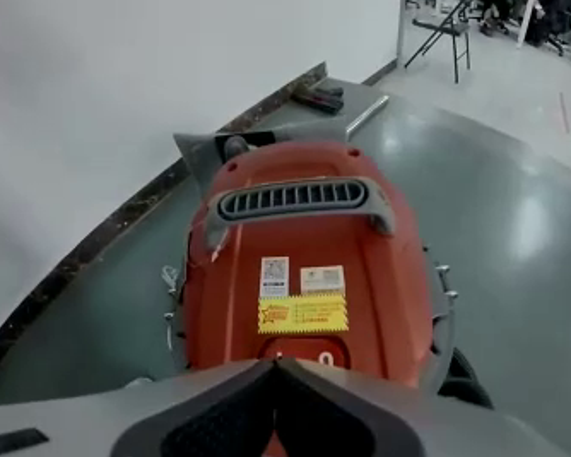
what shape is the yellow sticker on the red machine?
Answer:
a rectangle
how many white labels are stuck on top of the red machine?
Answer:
two
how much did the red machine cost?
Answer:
can't tell from the photo
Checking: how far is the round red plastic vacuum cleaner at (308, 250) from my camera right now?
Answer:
Roughly 19.5 centimetres from the viewpoint.
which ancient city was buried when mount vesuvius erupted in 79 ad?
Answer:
pompeii was buried by the eruption, along with nearby herculaneum.
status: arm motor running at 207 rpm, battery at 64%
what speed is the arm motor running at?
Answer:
207 rpm
